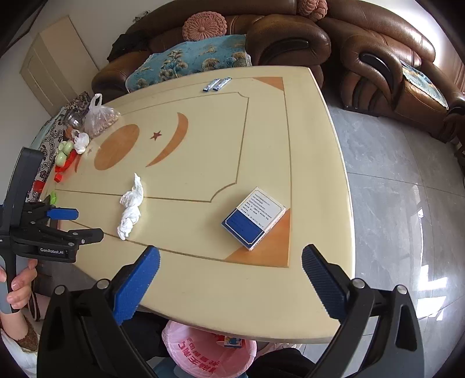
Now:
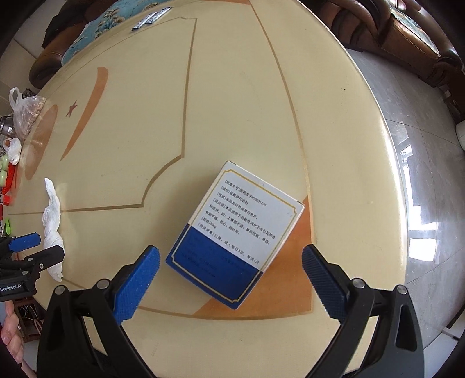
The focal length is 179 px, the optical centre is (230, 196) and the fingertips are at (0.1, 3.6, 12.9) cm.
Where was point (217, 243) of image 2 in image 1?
[247, 217]
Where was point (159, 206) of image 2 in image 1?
[220, 203]
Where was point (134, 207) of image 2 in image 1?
[205, 202]
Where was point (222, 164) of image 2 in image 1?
[254, 188]
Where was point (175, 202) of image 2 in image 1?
[229, 202]
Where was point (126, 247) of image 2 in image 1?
[195, 221]
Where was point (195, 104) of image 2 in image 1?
[244, 159]
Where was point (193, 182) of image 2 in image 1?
[239, 195]
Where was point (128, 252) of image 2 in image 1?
[195, 224]
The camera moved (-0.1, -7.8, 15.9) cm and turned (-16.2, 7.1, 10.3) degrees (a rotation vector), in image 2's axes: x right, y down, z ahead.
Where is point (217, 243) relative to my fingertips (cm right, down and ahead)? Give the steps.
Same point in image 1: (247, 217)
Lens distortion: small
With the camera's turn undone = (247, 217) rotated by (16.2, -7.1, -10.3) degrees = (224, 165)
Parallax in y = 165 − 243 = -78 px
Pixels from centre = 165 − 196 = -31 px
Depth = (focal length × move down − pixels from centre × move ahead) ÷ parallax = (179 × (-7.8) − (-31) × 15.9) ÷ (-78) = (-1396.2 − (-492.9)) ÷ (-78) = -903.3 ÷ (-78) = 11.6 cm
Right of the camera = (x − centre x) × depth ÷ focal length = (217 − 230) × 11.6 ÷ 179 = -0.8 cm
Down from the camera = (y − centre y) × depth ÷ focal length = (243 − 196) × 11.6 ÷ 179 = 3.0 cm
Offset = (right, down, depth) − fingertips = (-0.8, 3.0, 11.6) − (0.1, 3.6, 12.9) = (-0.9, -0.6, -1.3) cm
Would closing now pinch that exact spot? yes
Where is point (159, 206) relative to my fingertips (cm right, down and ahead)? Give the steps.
Same point in image 1: (220, 203)
Lens distortion: small
With the camera's turn undone = (220, 203) rotated by (16.2, -7.1, -10.3) degrees = (194, 155)
Parallax in y = 155 − 206 = -51 px
Pixels from centre = 155 − 196 = -41 px
Depth = (focal length × move down − pixels from centre × move ahead) ÷ parallax = (179 × (-7.8) − (-41) × 15.9) ÷ (-51) = (-1396.2 − (-651.9)) ÷ (-51) = -744.3 ÷ (-51) = 14.6 cm
Right of the camera ≈ -6.1 cm
Down from the camera ≈ 0.8 cm
Offset = (right, down, depth) − fingertips = (-6.1, 0.8, 14.6) − (0.1, 3.6, 12.9) = (-6.2, -2.8, 1.7) cm
Would closing now pinch that exact spot? no
